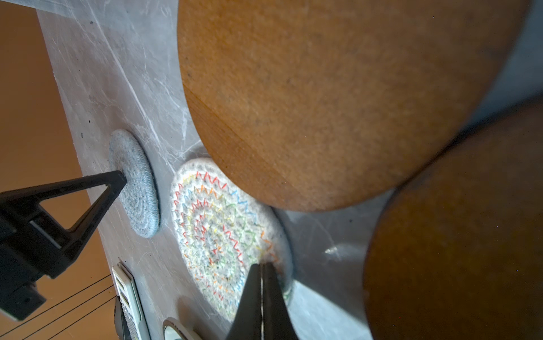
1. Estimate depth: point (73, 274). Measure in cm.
47.6cm.
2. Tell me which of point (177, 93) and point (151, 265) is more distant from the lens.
Point (151, 265).
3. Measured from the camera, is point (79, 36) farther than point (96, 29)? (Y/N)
Y.
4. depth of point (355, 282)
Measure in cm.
7.3cm.
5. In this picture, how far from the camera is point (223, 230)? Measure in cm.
10.8cm.
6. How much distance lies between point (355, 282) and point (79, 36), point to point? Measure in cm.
33.6cm.
